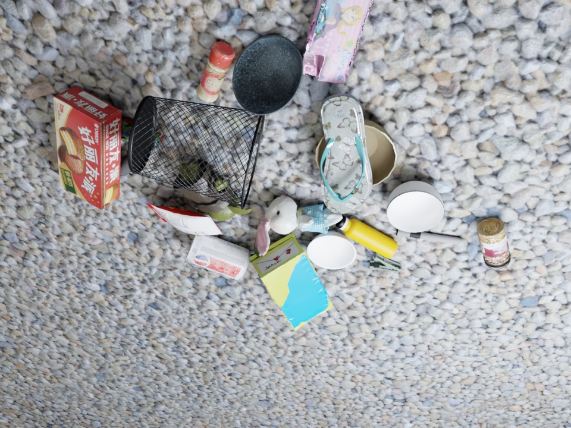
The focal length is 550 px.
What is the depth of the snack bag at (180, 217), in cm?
120.1
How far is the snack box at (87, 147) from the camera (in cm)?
109.2
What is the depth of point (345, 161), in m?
0.970
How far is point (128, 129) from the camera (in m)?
1.062
